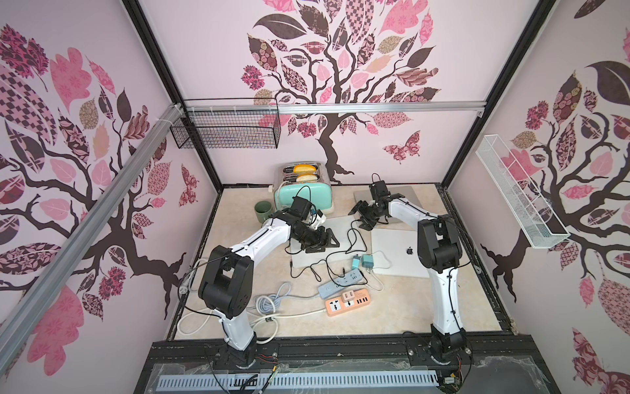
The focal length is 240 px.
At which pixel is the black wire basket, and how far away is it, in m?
(254, 121), 0.952 m
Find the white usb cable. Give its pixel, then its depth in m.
(390, 265), 0.925 m
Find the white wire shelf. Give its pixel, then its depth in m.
(509, 181), 0.857 m
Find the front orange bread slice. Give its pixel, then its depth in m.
(301, 178), 0.996 m
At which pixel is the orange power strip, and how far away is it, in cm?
(334, 306), 82.5 cm
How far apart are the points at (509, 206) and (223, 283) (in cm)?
90.6
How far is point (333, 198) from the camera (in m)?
1.190
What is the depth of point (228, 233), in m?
1.044
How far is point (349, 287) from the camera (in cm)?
88.5
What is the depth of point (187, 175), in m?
0.999
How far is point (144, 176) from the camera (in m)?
0.759
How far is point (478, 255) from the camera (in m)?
1.027
